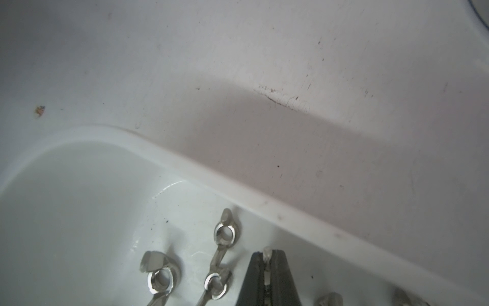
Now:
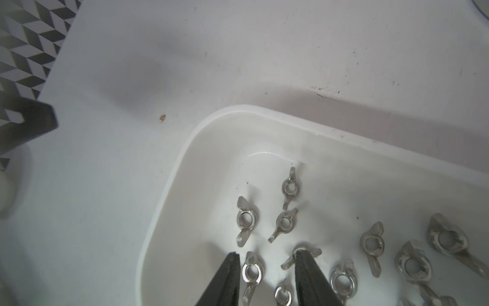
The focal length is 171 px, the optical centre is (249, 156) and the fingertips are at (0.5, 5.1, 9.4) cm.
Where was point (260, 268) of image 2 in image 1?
out of view
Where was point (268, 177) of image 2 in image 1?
[197, 215]
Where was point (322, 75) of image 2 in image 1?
[276, 70]
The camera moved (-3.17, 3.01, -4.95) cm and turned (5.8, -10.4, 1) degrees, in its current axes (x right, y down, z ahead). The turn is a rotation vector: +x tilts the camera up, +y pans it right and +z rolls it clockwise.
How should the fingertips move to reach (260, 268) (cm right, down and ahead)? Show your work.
Same point in image 1: out of view, so can't triangulate
Depth ≈ 14.3 cm
Right of the camera ≈ 0.9 cm
Down from the camera ≈ 8.7 cm
Offset = (right, down, depth) - fingertips = (0.9, 8.7, 14.3) - (0.5, 5.1, 9.4) = (0.4, 3.6, 4.9) cm
Would closing now pinch that exact spot? no
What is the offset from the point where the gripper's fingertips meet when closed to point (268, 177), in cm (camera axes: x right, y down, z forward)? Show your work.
Same point in image 1: (197, 215)
Lens distortion: small
Without the rotation = (197, 215) rotated by (-5.8, 10.4, -1) degrees = (229, 233)
Parallax in y = 233 - 177 = 56 px
Pixels from centre = 233 - 156 = 77 px
Depth = (focal length × move down - pixels from centre × move ahead) / parallax = (171 × 3.01 - 77 × (-4.95)) / 56 = (514.71 - (-381.15)) / 56 = 895.86 / 56 = 16.0 cm
Right of the camera ≈ 1.8 cm
Down from the camera ≈ 1.8 cm
Offset = (right, down, depth) - fingertips = (1.8, 1.8, 16.0) - (0.5, 5.1, 9.4) = (1.3, -3.3, 6.6) cm
Would closing now pinch that exact spot? no
